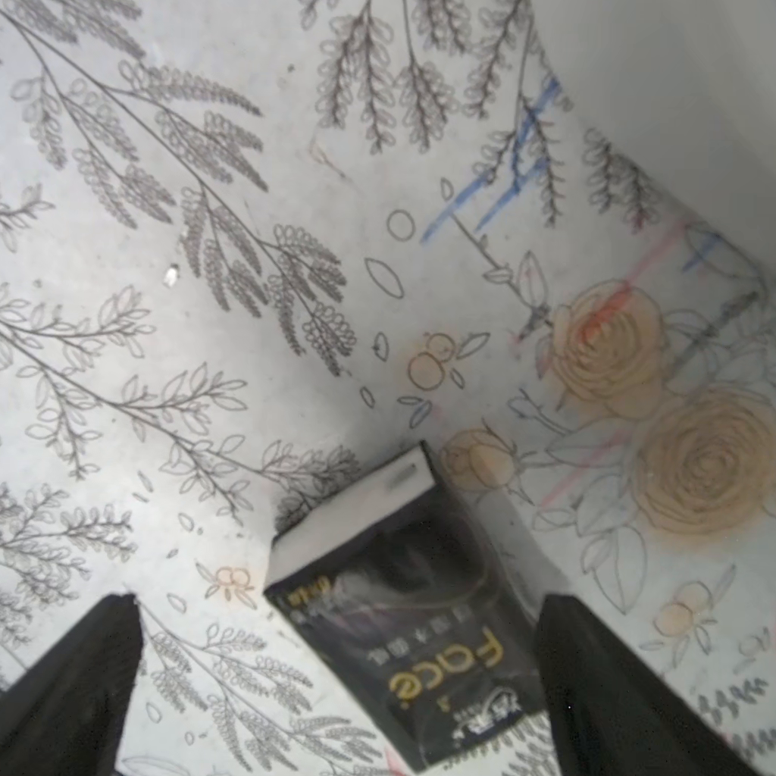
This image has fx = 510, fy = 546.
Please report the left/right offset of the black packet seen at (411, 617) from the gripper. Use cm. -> Right 1.5 centimetres.
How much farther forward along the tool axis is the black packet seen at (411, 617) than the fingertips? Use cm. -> 1.0 centimetres.
